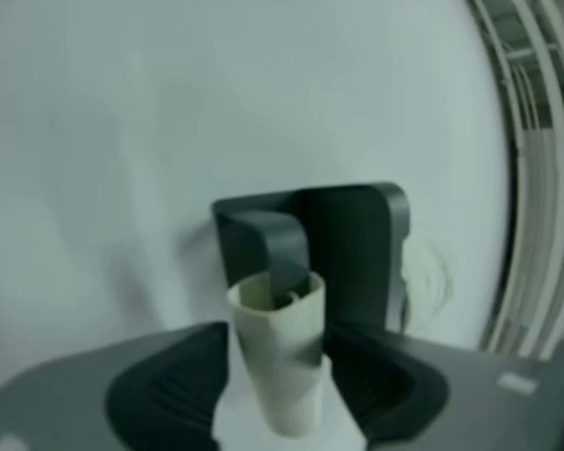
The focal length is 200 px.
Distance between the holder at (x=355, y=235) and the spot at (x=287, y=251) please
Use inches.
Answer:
2.4 inches.
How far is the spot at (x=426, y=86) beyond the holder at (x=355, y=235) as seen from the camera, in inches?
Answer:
6.0 inches.
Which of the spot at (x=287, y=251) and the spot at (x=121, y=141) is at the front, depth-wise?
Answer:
The spot at (x=287, y=251).
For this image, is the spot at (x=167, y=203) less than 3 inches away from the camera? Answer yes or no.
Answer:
No.
